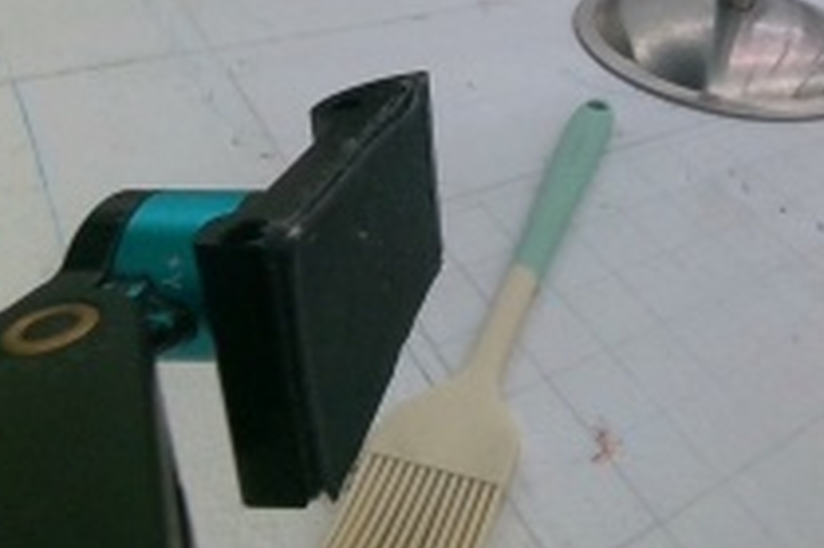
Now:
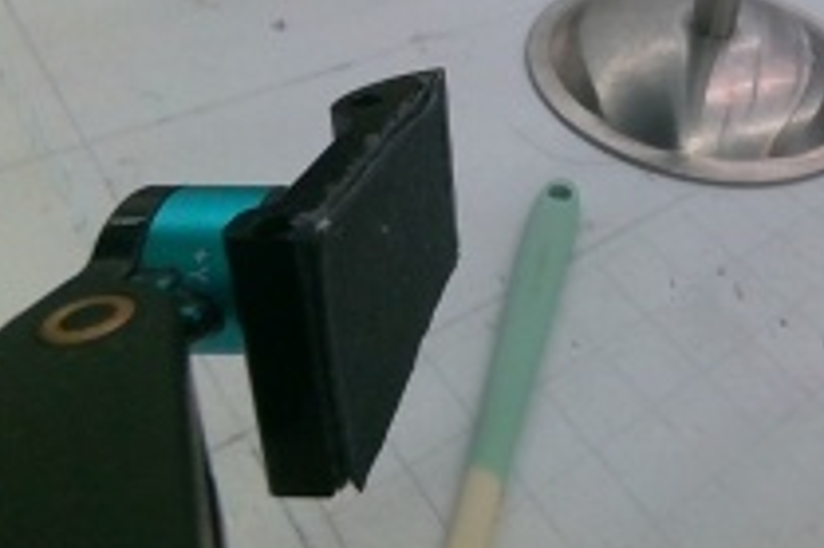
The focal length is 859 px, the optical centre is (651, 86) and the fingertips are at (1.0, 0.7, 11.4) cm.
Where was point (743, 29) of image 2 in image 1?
[767, 11]
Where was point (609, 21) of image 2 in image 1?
out of view
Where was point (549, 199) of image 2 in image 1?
[588, 109]
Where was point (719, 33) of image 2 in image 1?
[742, 5]
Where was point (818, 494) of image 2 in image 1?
[800, 319]
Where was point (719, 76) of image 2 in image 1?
[745, 45]
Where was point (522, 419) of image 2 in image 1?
[556, 246]
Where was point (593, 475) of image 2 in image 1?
[613, 287]
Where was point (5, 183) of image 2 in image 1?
[151, 68]
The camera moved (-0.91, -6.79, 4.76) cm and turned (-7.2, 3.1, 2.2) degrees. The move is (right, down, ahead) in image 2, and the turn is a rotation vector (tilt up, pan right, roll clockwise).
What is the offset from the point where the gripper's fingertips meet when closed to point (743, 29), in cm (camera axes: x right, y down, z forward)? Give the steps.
Same point in image 1: (767, 11)
Lens distortion: small
With the camera's turn undone = (767, 11) rotated by (7.2, -3.1, -2.2) degrees = (717, -102)
Parallax in y = -102 − 29 = -131 px
Pixels from centre = -102 − 86 = -188 px
Depth = (focal length × move down − pixels from centre × move ahead) ÷ parallax = (859 × (-6.79) − (-188) × 4.76) ÷ (-131) = (-5832.61 − (-894.88)) ÷ (-131) = -4937.73 ÷ (-131) = 37.7 cm
Right of the camera = (x − centre x) × depth ÷ focal length = (743 − 651) × 37.7 ÷ 859 = 4.0 cm
Down from the camera = (y − centre y) × depth ÷ focal length = (29 − 86) × 37.7 ÷ 859 = -2.5 cm
Offset = (right, down, depth) − fingertips = (4.0, -2.5, 37.7) − (1.0, 0.7, 11.4) = (3.0, -3.2, 26.3) cm
Between the fingers? no
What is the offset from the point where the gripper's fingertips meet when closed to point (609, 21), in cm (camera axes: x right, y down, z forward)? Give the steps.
Same point in image 1: out of view, so can't triangulate
Depth by eye ≈ 37.0 cm
Right of the camera = (x − centre x) × depth ÷ focal length = (609 − 651) × 37.0 ÷ 859 = -1.8 cm
Down from the camera = (y − centre y) × depth ÷ focal length = (21 − 86) × 37.0 ÷ 859 = -2.8 cm
Offset = (right, down, depth) − fingertips = (-1.8, -2.8, 37.0) − (1.0, 0.7, 11.4) = (-2.8, -3.5, 25.6) cm
Between the fingers? no
